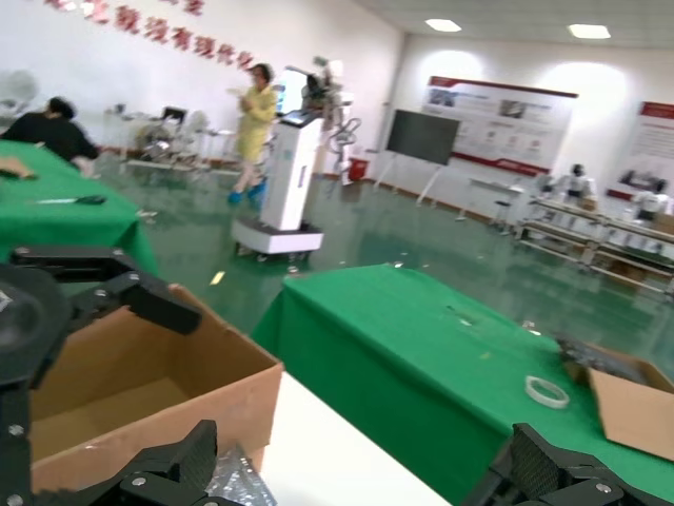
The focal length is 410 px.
> I want to know how far pixel 210,336 is from the camera. Answer in a sentence.
Seen from the camera, pixel 210,336 lies at a depth of 1.9ft.
> Looking at this photo, is pixel 530,178 or pixel 203,352 farther from where the picture was taken? Answer in a sentence.
Comparing pixel 530,178 with pixel 203,352, the object at greater depth is pixel 530,178.
> Please estimate how far pixel 540,100 lies from pixel 302,163. Answer in a sentence.
The straight-line distance between pixel 540,100 and pixel 302,163 is 16.7ft.
> Now find how far pixel 210,336 is from pixel 297,172. Answer in a sentence.
Measured in 3D, the distance from pixel 297,172 to pixel 210,336 is 8.9ft.
> What's the camera's distance to pixel 302,163? Answer in a sentence.
The range from the camera to pixel 302,163 is 10.4ft.
> Could you estimate how far pixel 540,100 is from the camera? Answer in a sentence.
The photo places pixel 540,100 at a depth of 21.3ft.
